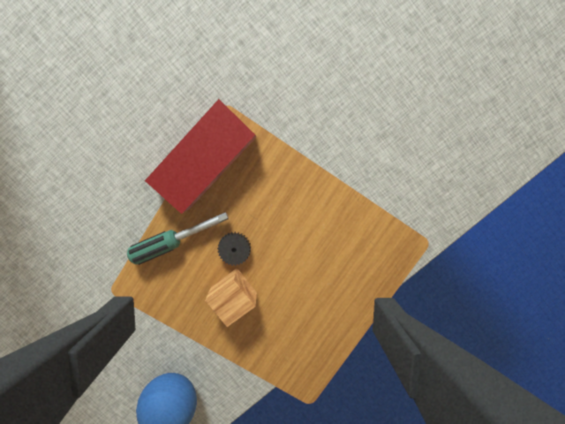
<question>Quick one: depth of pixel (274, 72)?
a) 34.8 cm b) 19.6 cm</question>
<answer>a) 34.8 cm</answer>
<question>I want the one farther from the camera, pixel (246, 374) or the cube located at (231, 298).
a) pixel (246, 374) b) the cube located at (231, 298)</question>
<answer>a) pixel (246, 374)</answer>
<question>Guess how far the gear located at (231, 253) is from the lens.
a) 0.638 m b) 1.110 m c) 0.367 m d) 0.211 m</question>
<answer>c) 0.367 m</answer>
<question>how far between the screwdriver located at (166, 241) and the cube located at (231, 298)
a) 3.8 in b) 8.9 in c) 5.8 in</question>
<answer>a) 3.8 in</answer>
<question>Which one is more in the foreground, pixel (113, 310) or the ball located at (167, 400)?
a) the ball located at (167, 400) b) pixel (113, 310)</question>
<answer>b) pixel (113, 310)</answer>
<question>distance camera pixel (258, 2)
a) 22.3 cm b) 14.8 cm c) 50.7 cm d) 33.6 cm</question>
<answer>d) 33.6 cm</answer>
